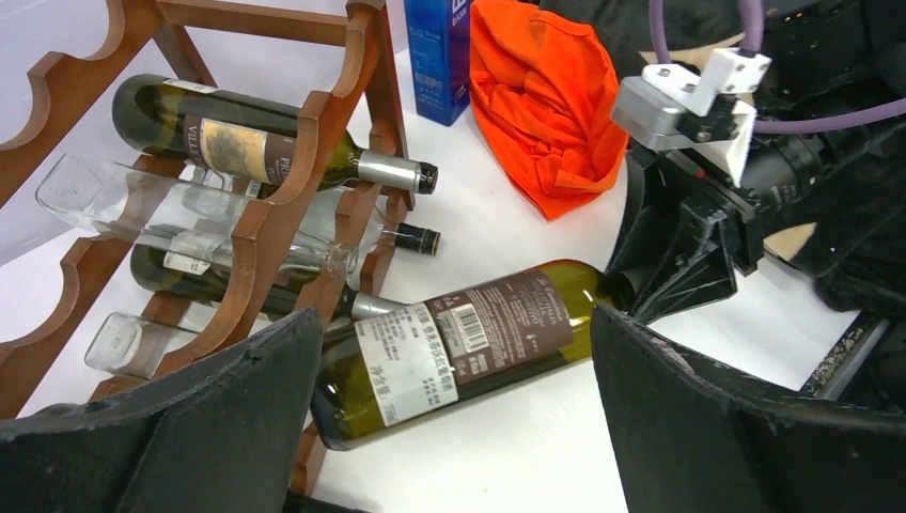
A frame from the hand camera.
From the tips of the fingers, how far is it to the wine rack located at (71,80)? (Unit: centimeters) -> ~37.5 cm
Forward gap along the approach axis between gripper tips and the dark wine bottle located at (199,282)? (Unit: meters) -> ~0.191 m
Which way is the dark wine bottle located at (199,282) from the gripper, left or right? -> Left
